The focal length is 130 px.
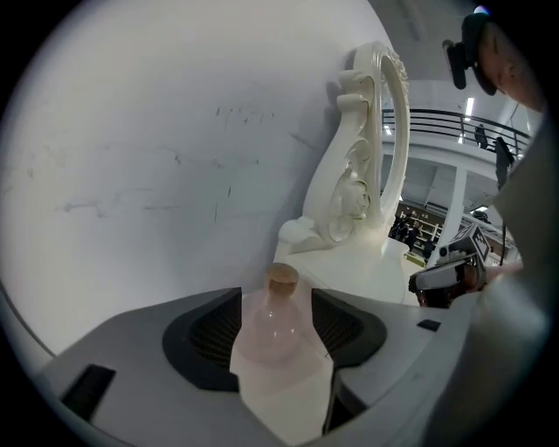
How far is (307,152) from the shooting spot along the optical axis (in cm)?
19.9

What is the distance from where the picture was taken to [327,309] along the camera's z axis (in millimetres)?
71

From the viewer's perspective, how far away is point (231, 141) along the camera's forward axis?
133mm

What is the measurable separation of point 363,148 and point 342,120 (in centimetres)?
6.1

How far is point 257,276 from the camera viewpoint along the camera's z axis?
22.0 cm

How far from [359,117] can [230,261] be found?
1.009 feet

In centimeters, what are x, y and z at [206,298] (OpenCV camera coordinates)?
(-4.4, 4.5, 6.7)

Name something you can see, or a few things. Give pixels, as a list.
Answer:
- bottle [278,313]

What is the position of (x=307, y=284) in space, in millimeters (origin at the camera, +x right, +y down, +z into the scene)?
(32, 71, 143)

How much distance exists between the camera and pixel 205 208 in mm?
142

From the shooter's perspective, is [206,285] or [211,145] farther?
[206,285]

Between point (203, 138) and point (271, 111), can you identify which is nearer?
point (203, 138)

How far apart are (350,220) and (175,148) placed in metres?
0.27

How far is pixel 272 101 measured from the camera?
139mm

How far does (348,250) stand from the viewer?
24.6 centimetres

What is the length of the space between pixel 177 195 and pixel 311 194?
0.555 ft

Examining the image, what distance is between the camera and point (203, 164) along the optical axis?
125mm
